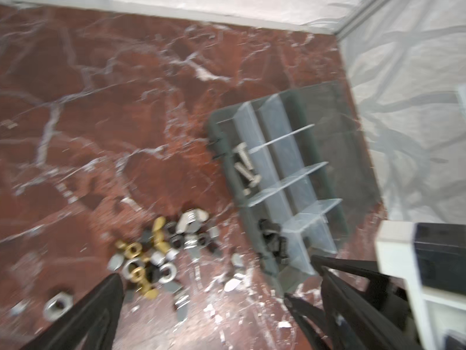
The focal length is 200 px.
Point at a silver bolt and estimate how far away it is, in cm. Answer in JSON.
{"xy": [239, 150], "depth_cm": 34.4}
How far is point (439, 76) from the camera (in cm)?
43.9
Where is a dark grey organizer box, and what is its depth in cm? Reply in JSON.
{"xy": [266, 122], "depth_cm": 39.1}
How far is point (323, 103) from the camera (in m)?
0.487
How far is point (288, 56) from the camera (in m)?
0.462
